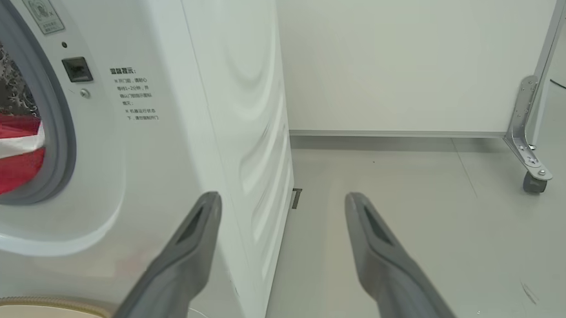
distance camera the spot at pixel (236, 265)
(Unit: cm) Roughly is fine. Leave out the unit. 39
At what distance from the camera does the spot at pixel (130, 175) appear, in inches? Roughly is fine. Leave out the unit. 12
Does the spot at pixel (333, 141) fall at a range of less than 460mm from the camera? No
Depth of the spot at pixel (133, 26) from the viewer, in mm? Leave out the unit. 236
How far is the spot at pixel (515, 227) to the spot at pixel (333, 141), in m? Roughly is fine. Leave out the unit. 0.54
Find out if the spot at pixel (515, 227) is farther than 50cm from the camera Yes
